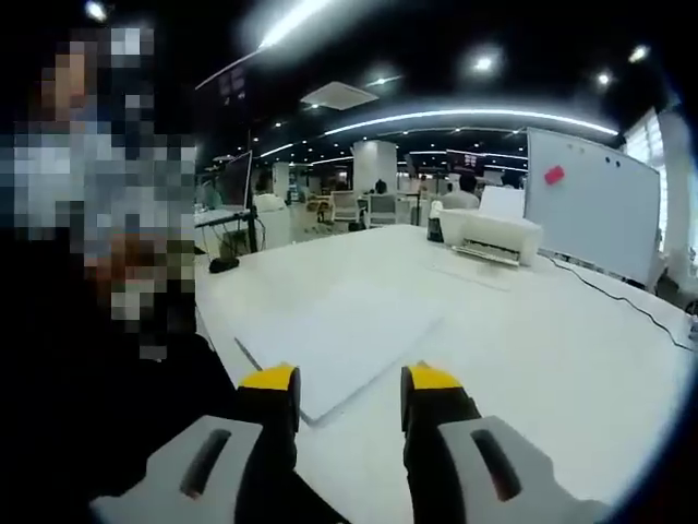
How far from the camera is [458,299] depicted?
0.459 metres

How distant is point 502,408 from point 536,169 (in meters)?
1.103

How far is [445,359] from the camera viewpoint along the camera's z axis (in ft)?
0.938

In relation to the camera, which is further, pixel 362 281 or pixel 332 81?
pixel 332 81

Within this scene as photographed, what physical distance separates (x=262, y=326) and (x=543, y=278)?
2.612 ft

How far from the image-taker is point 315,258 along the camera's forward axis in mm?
737

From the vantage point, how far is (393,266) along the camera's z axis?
0.660m

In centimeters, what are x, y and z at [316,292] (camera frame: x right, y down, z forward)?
(-7.3, 5.9, 50.3)

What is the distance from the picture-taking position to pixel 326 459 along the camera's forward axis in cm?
15.5

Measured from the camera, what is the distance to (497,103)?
2542 millimetres

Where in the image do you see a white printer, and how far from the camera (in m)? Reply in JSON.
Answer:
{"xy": [496, 233], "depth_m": 0.729}

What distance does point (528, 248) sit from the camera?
0.644 metres

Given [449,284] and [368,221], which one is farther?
[368,221]

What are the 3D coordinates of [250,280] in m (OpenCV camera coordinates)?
(-0.259, 0.039, 0.558)

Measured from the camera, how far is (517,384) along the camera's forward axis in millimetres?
213

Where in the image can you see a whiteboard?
[589, 202]

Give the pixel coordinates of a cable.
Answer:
(622, 299)

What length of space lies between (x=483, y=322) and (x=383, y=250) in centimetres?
50.3

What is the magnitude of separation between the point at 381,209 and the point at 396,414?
3.267 m
